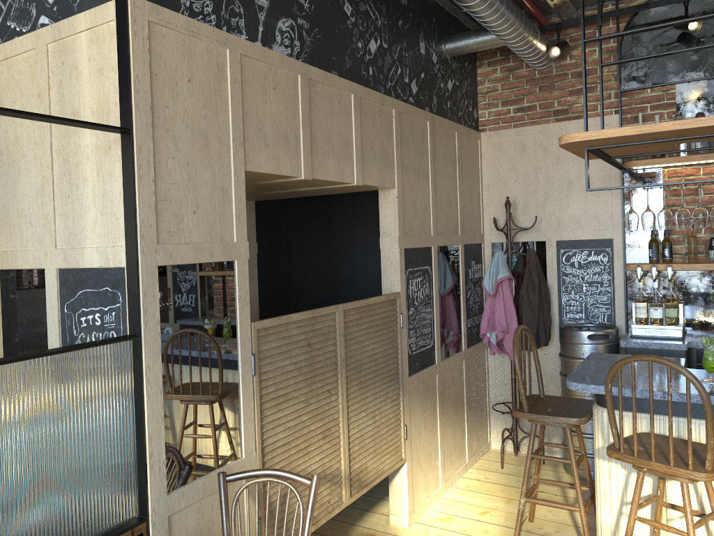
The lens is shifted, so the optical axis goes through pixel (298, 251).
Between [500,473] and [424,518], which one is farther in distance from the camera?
[500,473]

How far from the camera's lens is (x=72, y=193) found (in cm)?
218

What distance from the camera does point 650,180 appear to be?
4.25m

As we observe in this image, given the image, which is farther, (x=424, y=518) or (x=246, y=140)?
(x=424, y=518)

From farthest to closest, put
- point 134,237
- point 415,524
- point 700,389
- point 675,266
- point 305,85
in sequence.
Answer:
point 675,266
point 415,524
point 305,85
point 700,389
point 134,237

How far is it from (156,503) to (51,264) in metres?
0.93

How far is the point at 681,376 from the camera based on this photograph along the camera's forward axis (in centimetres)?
301

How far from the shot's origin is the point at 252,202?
4.17 meters

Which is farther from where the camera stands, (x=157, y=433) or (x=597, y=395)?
(x=597, y=395)

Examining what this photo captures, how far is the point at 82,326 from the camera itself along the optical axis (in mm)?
2176

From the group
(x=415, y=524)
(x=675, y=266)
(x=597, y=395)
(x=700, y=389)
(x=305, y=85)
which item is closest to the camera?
(x=700, y=389)

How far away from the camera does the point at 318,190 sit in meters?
3.55

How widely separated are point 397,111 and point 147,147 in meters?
1.99

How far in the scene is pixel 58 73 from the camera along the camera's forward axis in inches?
86.9

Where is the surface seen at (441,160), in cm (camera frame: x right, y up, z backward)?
(97, 62, -419)

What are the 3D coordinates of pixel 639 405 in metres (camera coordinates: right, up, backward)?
(1.62, -0.73, -2.92)

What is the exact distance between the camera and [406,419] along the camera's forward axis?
3.62 meters

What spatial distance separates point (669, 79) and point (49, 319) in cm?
417

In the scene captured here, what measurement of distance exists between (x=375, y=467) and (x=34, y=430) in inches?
81.9

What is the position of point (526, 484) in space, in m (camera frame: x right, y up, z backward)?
(1.24, -1.25, -3.33)

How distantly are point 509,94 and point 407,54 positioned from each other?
1364mm

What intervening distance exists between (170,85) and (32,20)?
0.66 m

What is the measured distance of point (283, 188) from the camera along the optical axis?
3.32 meters
